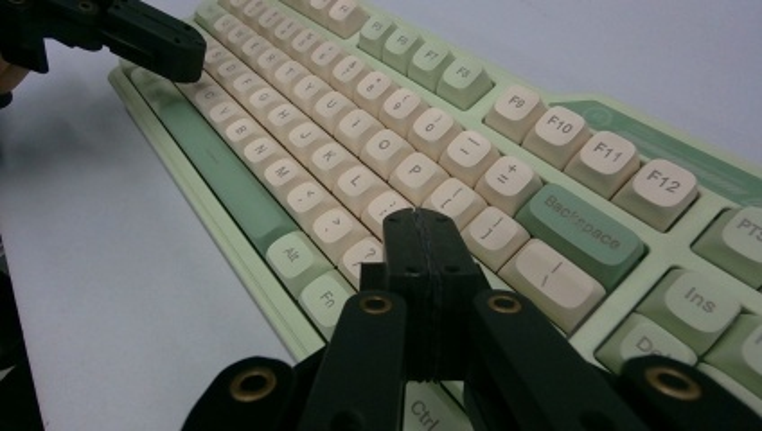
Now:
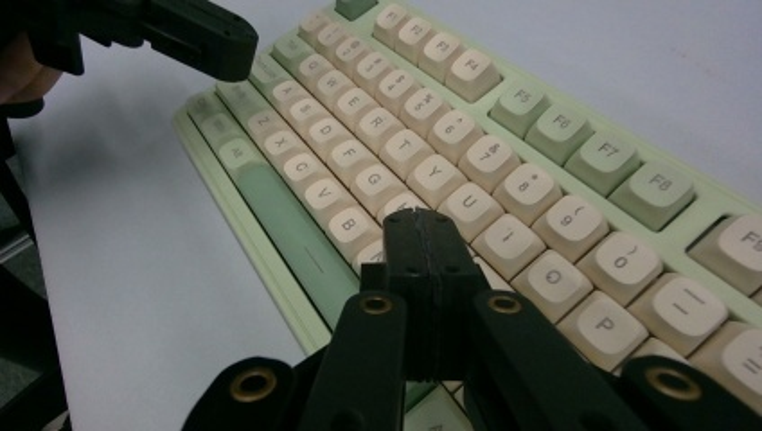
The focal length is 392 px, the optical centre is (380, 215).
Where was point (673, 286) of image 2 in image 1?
[460, 137]
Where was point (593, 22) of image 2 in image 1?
out of view
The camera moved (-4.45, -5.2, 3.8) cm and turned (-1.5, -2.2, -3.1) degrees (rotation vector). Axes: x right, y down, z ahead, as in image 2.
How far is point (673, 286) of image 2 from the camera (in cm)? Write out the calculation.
In image 1: (460, 137)
Lens distortion: small
Corrected for the turn = (460, 137) rotated by (1.5, 2.2, 3.1) degrees = (481, 130)
Shift in x = 481 - 673 = -192 px
Pixels from centre = 481 - 380 = 101 px
Depth = (focal length · move right - pixels from centre · move ahead) / shift = (392 · (-4.45) - 101 · 3.8) / (-192) = (-1744.4 - 383.8) / (-192) = -2128.2 / (-192) = 11.1 cm
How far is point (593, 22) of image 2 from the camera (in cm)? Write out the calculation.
In image 1: out of view, so can't triangulate
Estimated depth ≈ 22.3 cm
